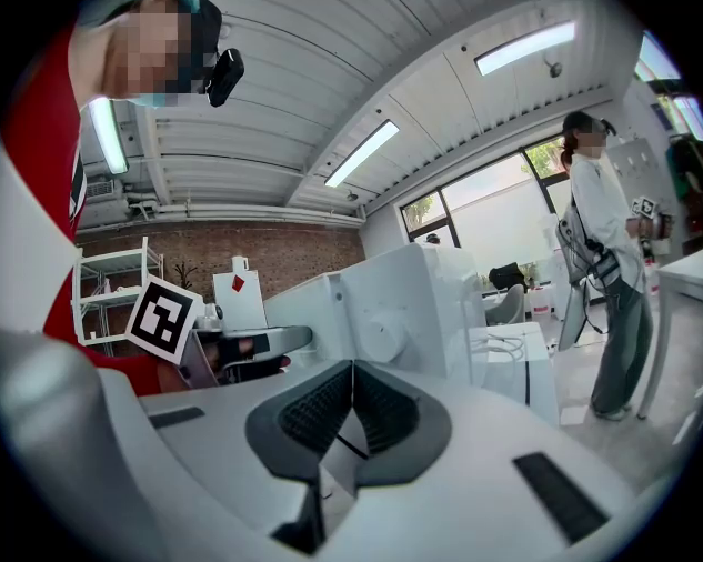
Report the point-to-point distance between the microwave at (409, 297) and the surface at (243, 303). (in feet) approx 6.7 feet
Of the surface at (493, 208) and the microwave at (409, 297), which has the smaller depth? The microwave at (409, 297).
How far does the surface at (250, 198) lie from the point of view of this shot in feet? Roughly 7.7 feet from the viewpoint.
Out of the surface at (418, 228) and the surface at (355, 162), which one is the farther away? The farther one is the surface at (418, 228).
